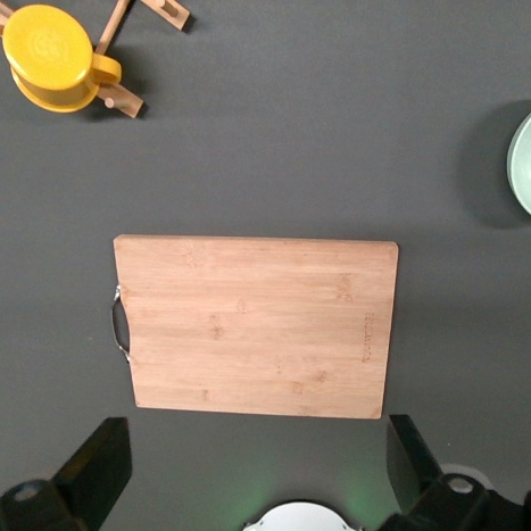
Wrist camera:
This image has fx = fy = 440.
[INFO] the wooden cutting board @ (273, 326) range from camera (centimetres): 54.0
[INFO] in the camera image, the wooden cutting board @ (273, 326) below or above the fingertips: above
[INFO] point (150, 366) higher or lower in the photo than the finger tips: higher
